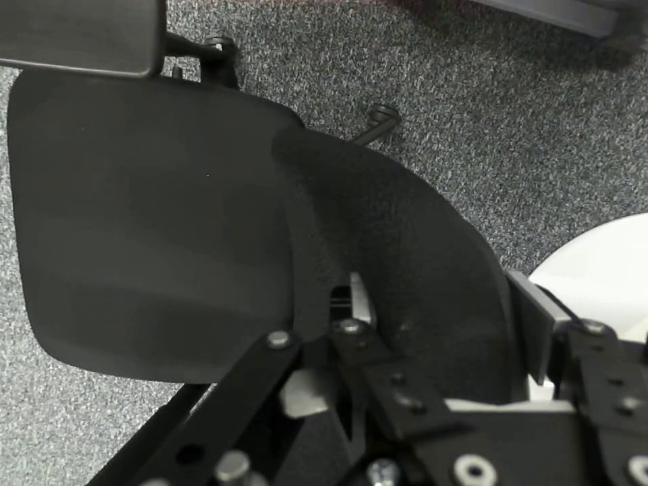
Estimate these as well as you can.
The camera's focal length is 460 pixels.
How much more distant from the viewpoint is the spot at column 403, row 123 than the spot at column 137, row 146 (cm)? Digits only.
39.8
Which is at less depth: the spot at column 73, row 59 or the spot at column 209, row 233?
spot at column 73, row 59
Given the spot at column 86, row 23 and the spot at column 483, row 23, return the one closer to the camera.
spot at column 86, row 23
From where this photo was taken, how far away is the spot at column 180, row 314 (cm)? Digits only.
67.1
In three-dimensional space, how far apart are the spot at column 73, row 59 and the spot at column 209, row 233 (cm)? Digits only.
32.3
